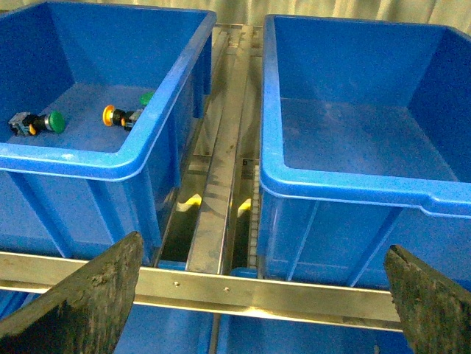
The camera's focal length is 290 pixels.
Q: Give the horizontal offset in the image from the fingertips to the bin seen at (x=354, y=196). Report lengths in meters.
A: Close to 0.075m to the right.
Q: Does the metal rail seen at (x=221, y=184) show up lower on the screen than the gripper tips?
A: No.
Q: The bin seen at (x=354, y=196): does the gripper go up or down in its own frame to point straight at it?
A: For pointing at the bin seen at (x=354, y=196), the required vertical shift in the tool frame is down.
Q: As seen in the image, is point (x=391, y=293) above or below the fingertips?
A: In the image, point (x=391, y=293) is below the fingertips.
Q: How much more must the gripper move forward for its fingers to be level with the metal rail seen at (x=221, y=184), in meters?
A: About 0.268m along the axis.
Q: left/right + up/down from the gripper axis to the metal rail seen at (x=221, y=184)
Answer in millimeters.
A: Move the gripper 28mm to the left and 135mm down.
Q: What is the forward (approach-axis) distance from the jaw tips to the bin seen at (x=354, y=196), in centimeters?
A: 9.5cm from the fingertips.
